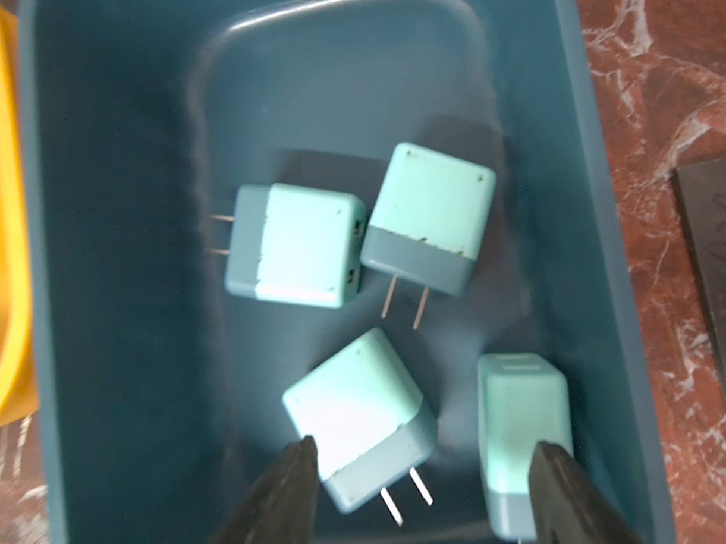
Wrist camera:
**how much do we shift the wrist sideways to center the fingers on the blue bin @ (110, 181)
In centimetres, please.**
That's 11.0 cm left.

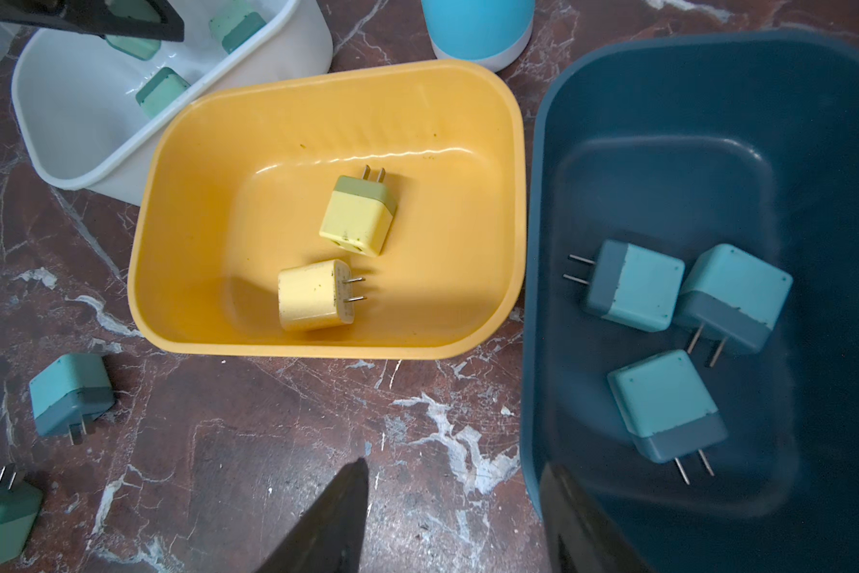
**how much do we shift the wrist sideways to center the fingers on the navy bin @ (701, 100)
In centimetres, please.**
That's 14.8 cm right.

